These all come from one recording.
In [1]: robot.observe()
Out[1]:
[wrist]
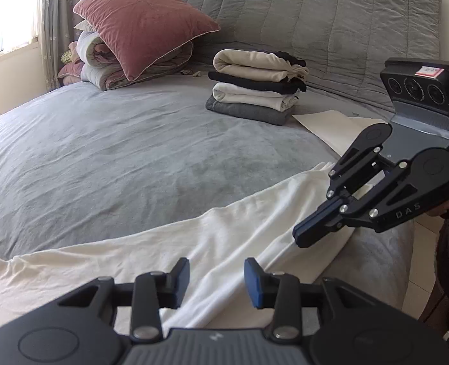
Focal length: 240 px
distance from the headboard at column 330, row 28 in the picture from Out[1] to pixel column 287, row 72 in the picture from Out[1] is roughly 0.460m
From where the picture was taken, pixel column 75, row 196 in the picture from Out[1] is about 0.283m away.
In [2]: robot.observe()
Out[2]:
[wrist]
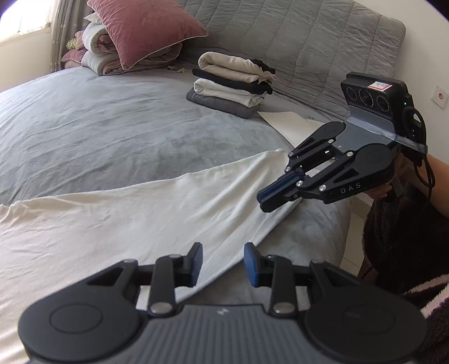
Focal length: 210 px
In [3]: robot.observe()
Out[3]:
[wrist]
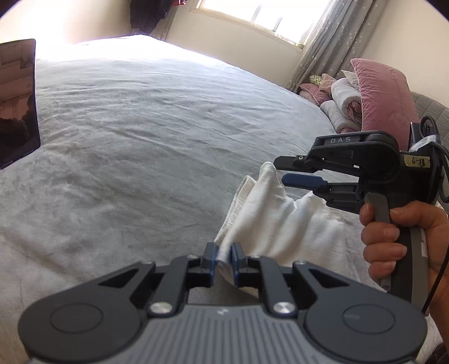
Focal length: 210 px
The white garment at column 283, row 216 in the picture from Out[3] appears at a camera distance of 0.233m.
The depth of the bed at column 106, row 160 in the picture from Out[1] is 0.369m.
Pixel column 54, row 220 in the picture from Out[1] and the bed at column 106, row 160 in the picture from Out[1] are 0.152m apart.
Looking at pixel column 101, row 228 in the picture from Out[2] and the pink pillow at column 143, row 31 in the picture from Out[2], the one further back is the pink pillow at column 143, row 31 in the picture from Out[2].
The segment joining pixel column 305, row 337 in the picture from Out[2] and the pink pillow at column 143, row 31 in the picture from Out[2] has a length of 1.006m.
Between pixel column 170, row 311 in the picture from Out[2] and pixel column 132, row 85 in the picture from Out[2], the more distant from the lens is pixel column 132, row 85 in the picture from Out[2].
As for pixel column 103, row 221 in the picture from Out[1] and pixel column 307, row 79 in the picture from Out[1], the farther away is pixel column 307, row 79 in the picture from Out[1].
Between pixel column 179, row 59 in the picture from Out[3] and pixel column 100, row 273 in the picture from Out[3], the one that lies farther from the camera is pixel column 179, row 59 in the picture from Out[3].
